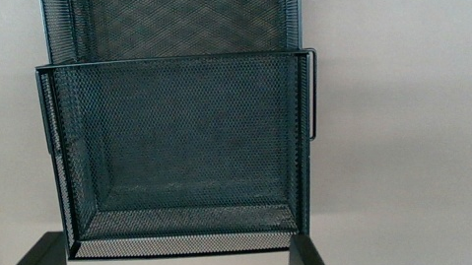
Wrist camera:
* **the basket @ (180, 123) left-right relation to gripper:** Left
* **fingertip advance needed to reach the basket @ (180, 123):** 13.5 in
